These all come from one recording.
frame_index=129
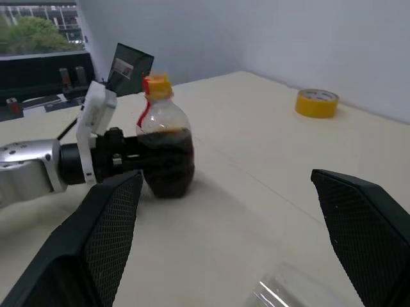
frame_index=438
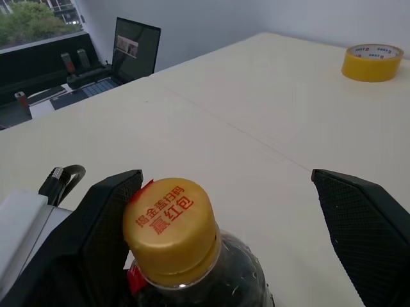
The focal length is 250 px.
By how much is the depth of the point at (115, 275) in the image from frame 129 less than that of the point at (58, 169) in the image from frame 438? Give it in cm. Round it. 6
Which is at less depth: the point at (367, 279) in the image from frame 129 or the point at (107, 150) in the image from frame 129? point at (367, 279) in the image from frame 129
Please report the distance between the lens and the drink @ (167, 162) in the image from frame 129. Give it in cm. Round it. 30
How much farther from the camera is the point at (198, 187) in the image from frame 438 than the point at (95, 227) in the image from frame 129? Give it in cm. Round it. 3
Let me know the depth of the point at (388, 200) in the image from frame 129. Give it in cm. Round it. 7
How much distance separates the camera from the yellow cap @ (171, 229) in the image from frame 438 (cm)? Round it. 7
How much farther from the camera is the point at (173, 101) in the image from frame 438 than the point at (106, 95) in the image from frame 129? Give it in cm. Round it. 23
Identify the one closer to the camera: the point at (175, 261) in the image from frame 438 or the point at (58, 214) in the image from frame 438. point at (175, 261) in the image from frame 438
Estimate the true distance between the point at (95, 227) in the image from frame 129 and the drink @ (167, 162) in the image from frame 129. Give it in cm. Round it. 24
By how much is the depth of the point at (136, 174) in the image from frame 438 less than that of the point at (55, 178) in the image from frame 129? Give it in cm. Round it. 19
